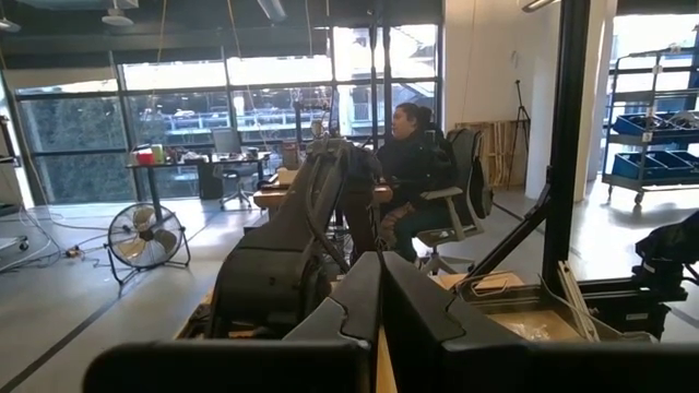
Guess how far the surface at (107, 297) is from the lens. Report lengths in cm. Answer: 269.3 cm
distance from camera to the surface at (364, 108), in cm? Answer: 448.4 cm
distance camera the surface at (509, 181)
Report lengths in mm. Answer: 4769 mm
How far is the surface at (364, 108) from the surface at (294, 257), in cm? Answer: 439.9 cm
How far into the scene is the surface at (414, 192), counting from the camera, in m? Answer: 2.121 m
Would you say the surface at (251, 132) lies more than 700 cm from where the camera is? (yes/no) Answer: No
